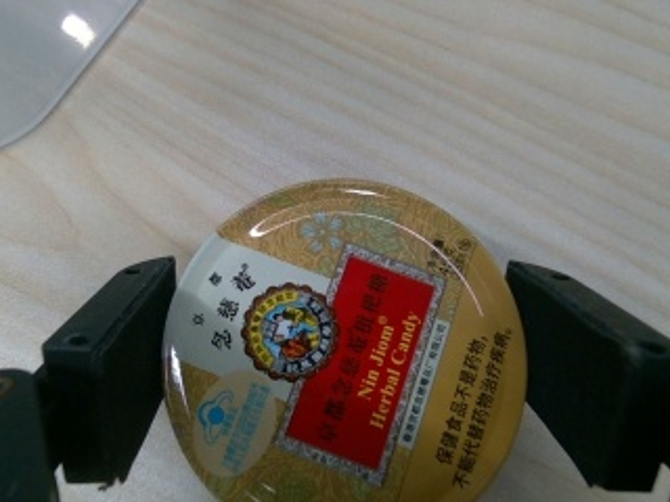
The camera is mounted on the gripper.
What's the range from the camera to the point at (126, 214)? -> About 0.110 m
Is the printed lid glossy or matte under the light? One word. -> Glossy
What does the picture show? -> A round gold tin of Nin Jiom Herbal Candy sits between two black gripper fingers above a light wood-look surface, with part of a pale grey object in the top left corner.
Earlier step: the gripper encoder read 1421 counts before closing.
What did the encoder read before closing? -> The encoder read 1421 counts before closing.
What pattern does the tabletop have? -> Pale wood grain
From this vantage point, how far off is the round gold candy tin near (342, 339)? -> About 0.073 m
